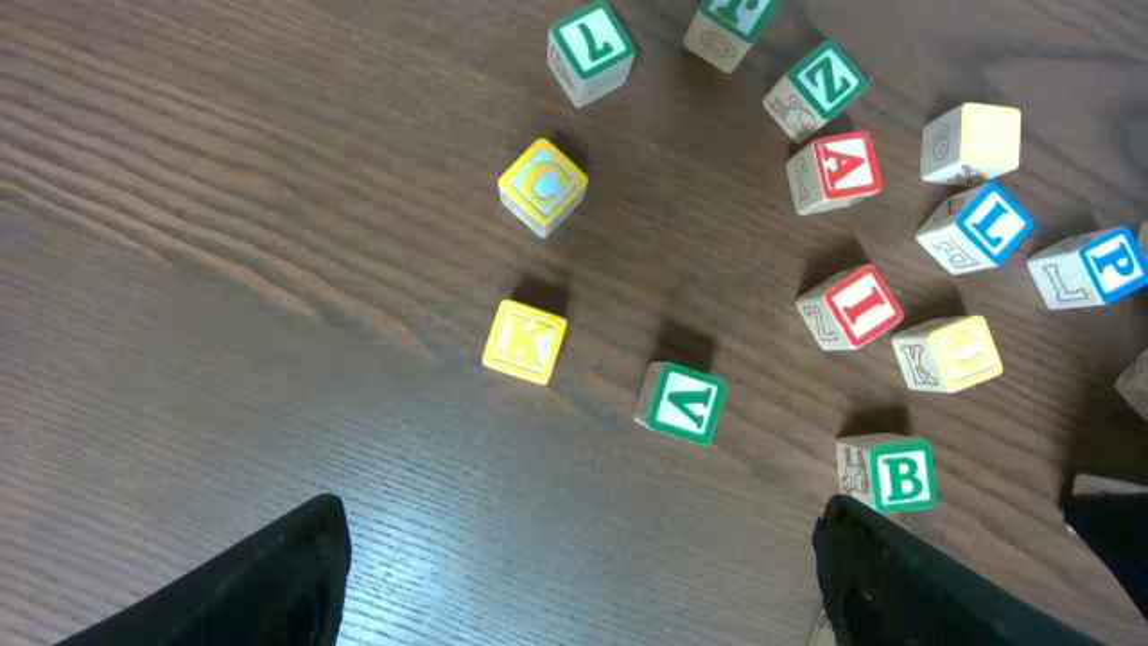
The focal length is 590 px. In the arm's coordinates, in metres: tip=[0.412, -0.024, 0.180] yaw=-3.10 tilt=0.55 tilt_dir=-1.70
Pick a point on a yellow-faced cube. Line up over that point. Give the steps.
Yellow-faced cube: at (544, 182)
Where the gripper would land: (535, 428)
Gap right in the picture ≈ 0.002 m
Gap up in the picture ≈ 0.110 m
Picture right, in the arm's axes = (cos(yaw), sin(yaw)) = (cos(-3.10), sin(-3.10)) = (-0.999, -0.042)
Picture up, in the arm's axes = (-sin(yaw), cos(yaw)) = (0.042, -0.999)
Move = gap right × picture right + gap up × picture up = 0.002 × (-0.999, -0.042) + 0.110 × (0.042, -0.999) = (0.003, -0.110) m
Target = tip + move = (0.412, -0.024) + (0.003, -0.110) = (0.415, -0.134) m
Length of the move = √(0.003² + (-0.110)²) = 0.110 m
Lined up before the move (within 0.02 m)? 0.110 ≥ 0.02, so no
